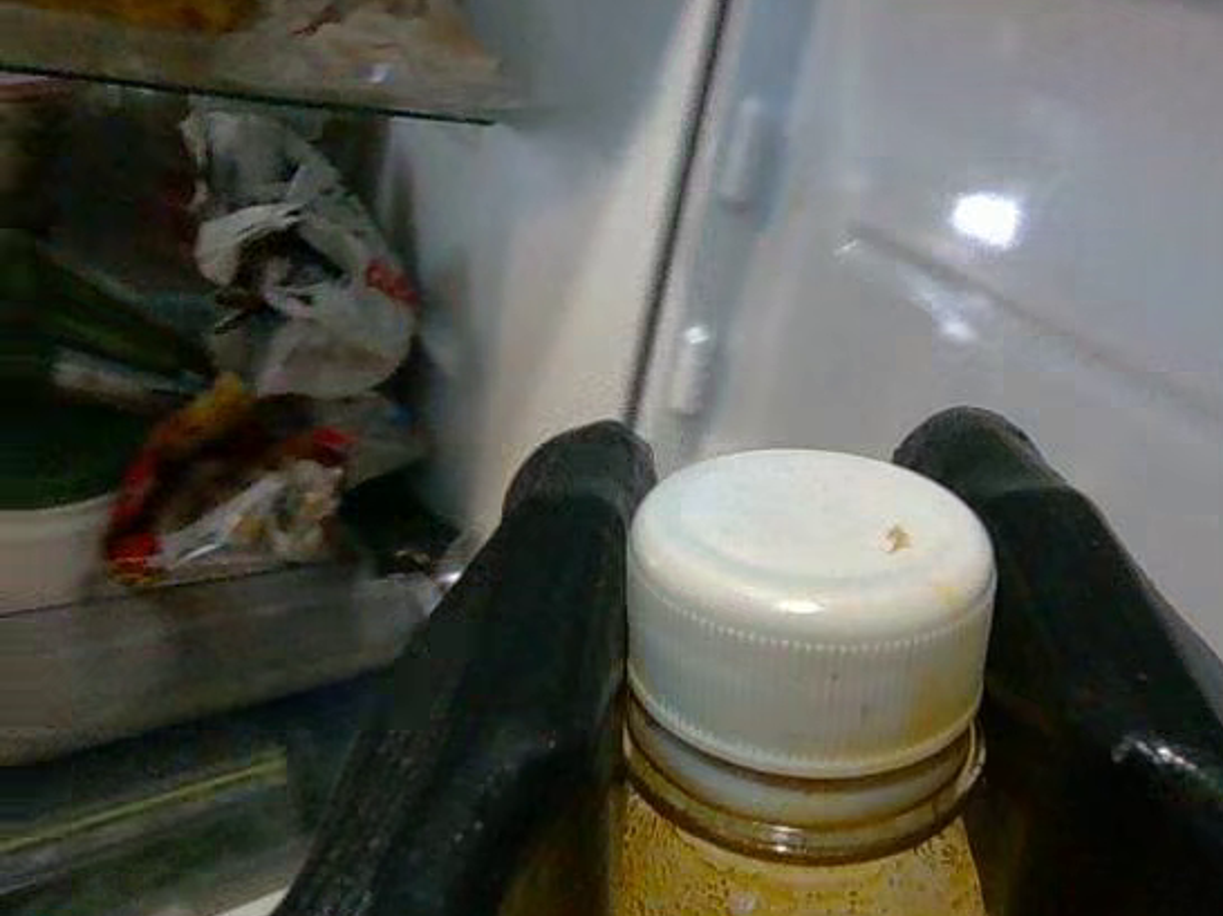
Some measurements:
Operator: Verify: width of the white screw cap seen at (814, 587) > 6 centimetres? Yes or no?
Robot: No.
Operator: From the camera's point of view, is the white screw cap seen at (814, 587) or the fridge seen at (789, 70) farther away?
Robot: The fridge.
